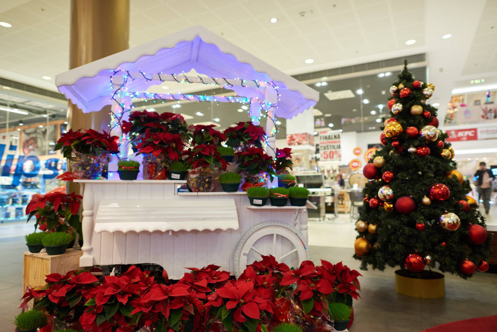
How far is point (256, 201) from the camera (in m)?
2.129
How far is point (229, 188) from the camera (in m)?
2.221
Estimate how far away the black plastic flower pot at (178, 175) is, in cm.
219.5
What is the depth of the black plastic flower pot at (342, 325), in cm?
170.8
